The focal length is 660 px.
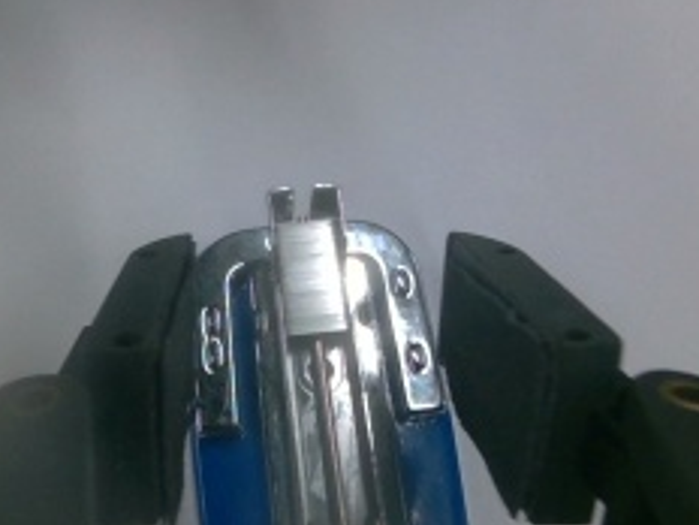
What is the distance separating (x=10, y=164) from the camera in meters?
0.174

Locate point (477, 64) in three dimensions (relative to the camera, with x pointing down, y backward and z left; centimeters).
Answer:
(-6.0, -20.3, -3.8)

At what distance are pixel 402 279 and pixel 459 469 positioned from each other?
1.66 inches

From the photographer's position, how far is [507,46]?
0.677 ft

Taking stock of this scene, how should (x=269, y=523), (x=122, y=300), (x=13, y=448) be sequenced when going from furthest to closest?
1. (x=269, y=523)
2. (x=122, y=300)
3. (x=13, y=448)

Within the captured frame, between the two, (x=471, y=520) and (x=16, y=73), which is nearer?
(x=471, y=520)

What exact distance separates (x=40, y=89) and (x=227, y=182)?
67 millimetres

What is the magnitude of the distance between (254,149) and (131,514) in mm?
125

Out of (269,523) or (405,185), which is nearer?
(269,523)

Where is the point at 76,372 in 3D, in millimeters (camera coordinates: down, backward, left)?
(13, -72, 31)

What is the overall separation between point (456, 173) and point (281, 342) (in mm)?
80

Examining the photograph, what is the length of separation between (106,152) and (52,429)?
0.132 m

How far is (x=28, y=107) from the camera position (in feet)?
0.598

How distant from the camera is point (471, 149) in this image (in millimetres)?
189

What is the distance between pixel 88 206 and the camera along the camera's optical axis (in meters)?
0.171

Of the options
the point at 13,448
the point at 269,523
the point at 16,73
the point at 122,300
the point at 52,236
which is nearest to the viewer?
the point at 13,448

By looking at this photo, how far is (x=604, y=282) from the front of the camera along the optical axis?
176 millimetres

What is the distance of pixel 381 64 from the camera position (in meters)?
0.200

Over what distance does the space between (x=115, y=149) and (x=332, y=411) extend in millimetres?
102

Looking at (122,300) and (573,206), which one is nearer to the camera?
(122,300)

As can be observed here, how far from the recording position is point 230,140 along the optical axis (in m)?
0.184

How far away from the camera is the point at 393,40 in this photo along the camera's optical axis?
20.4cm

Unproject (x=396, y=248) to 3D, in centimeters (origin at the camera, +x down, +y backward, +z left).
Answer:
(-0.3, -15.5, -1.0)
